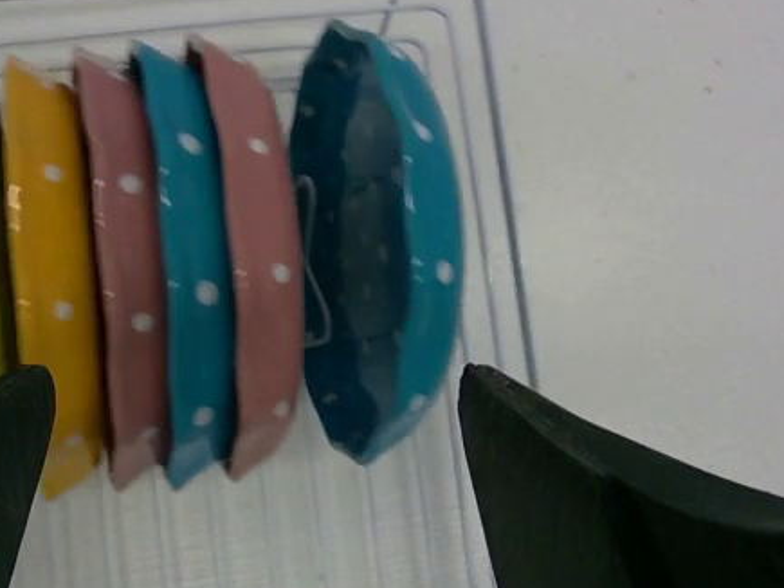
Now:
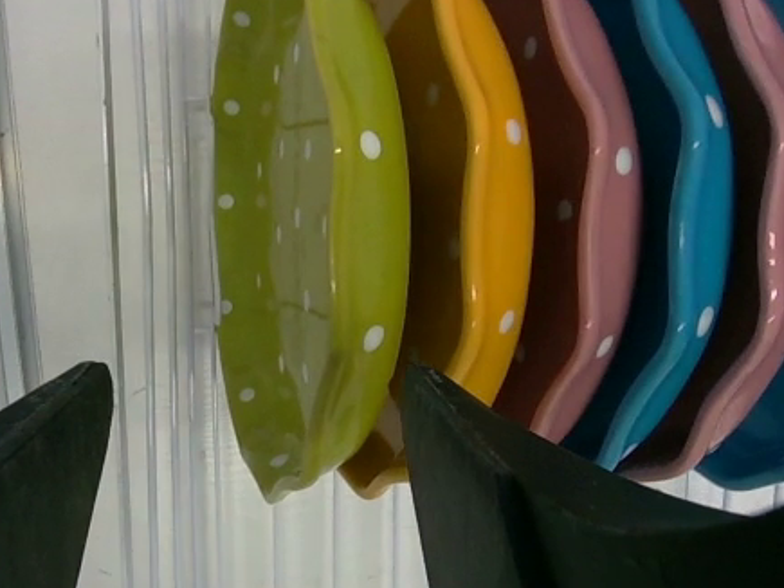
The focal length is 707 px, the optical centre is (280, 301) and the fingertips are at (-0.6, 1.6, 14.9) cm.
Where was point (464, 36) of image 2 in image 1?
[16, 112]
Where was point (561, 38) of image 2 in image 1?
[85, 108]
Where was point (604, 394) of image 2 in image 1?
[164, 366]
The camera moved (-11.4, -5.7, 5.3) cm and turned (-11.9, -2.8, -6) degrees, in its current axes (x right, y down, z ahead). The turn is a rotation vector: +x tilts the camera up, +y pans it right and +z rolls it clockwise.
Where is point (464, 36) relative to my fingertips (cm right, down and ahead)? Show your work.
In image 1: (16, 112)
Lens distortion: small
With the camera's turn undone = (16, 112) rotated by (11.9, 2.8, 6) degrees = (64, -80)
Disparity in x = 64 − 464 = -400 px
Pixels from centre = 64 − 280 = -216 px
Depth = (focal length × move right − pixels from centre × move ahead) ÷ disparity = (707 × (-11.4) − (-216) × 5.3) ÷ (-400) = (-8059.8 − (-1144.8)) ÷ (-400) = -6915 ÷ (-400) = 17.3 cm
Right of the camera = (x − centre x) × depth ÷ focal length = (464 − 280) × 17.3 ÷ 707 = 4.5 cm
Down from the camera = (y − centre y) × depth ÷ focal length = (36 − 301) × 17.3 ÷ 707 = -6.5 cm
From the fingertips = (right, down, depth) − fingertips = (4.5, -6.5, 17.3) − (-0.6, 1.6, 14.9) = (5.1, -8.1, 2.4) cm
Is that point where the fingertips would close? no
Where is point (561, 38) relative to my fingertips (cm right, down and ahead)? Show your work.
In image 1: (85, 108)
Lens distortion: small
With the camera's turn undone = (85, 108) rotated by (11.9, 2.8, 6) degrees = (137, -78)
Disparity in x = 137 − 561 = -424 px
Pixels from centre = 137 − 280 = -143 px
Depth = (focal length × move right − pixels from centre × move ahead) ÷ disparity = (707 × (-11.4) − (-143) × 5.3) ÷ (-424) = (-8059.8 − (-757.9)) ÷ (-424) = -7301.9 ÷ (-424) = 17.2 cm
Right of the camera = (x − centre x) × depth ÷ focal length = (561 − 280) × 17.2 ÷ 707 = 6.8 cm
Down from the camera = (y − centre y) × depth ÷ focal length = (38 − 301) × 17.2 ÷ 707 = -6.4 cm
From the fingertips = (right, down, depth) − fingertips = (6.8, -6.4, 17.2) − (-0.6, 1.6, 14.9) = (7.4, -8.0, 2.3) cm
Is that point where the fingertips would close? no
